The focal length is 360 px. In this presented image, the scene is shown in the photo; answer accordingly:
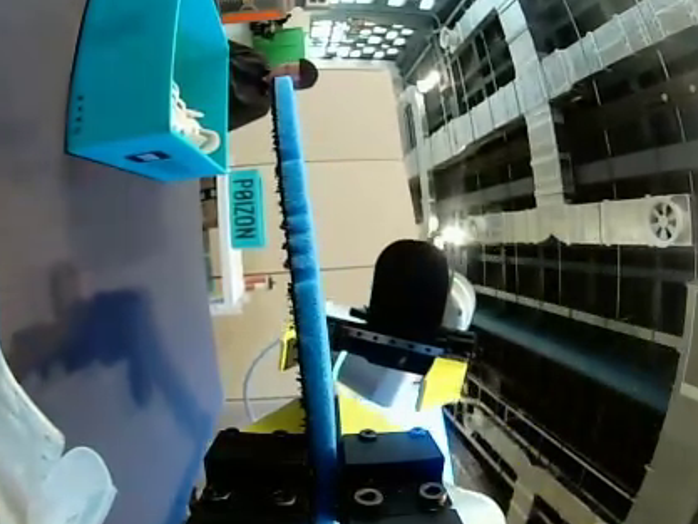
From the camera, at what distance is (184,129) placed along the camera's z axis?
480 mm

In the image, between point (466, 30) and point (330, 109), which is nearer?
point (330, 109)

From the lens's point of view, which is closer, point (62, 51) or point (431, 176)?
point (62, 51)

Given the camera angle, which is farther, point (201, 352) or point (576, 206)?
point (576, 206)

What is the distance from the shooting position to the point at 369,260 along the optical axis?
2.378 m

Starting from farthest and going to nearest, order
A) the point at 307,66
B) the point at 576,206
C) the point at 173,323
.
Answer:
1. the point at 576,206
2. the point at 307,66
3. the point at 173,323

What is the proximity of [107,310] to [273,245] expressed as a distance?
1942 millimetres

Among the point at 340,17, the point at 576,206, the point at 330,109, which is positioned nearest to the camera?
the point at 330,109

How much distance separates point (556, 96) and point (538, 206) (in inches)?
61.54

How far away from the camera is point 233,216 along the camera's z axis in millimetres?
1715

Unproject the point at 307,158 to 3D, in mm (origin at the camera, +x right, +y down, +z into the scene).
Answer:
(-292, -736, 2423)

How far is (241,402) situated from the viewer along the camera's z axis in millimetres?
2087

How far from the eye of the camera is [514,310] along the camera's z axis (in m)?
5.377

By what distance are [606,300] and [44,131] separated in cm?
500.1

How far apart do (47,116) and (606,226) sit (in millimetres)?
4437

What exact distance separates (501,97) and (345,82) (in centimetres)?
358.6

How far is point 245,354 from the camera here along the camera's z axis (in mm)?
2136

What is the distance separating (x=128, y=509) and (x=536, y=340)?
16.692ft

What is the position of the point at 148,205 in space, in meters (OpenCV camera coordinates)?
(-0.364, -0.104, 0.564)

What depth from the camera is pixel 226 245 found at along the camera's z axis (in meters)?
1.680

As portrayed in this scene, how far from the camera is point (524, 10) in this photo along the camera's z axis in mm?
3736

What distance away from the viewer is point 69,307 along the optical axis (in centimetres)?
30.4

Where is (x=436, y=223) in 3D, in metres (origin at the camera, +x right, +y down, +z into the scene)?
(1.845, -0.809, 7.313)
